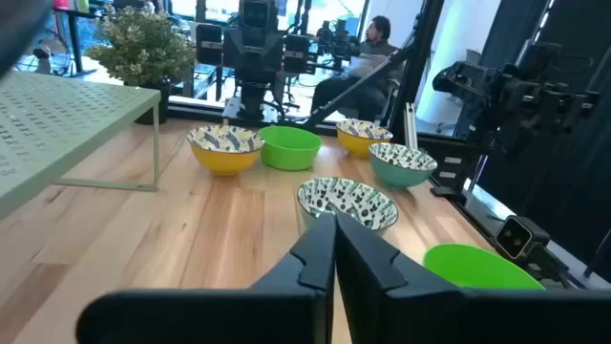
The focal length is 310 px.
For moving the green bowl near (475, 268) to the top bowl near (402, 171), state the direction in the image: up or down.

up

From the camera's view, is the top bowl near (402, 171) to the right of my hand? Write 1 for yes and 0 for no.

1

depth relative to the camera, the top bowl near (402, 171) vs the green bowl near (475, 268): farther or closer?

farther

From the camera's view, is the green bowl near (475, 268) to the right of my hand? Write 1 for yes and 0 for no.

1

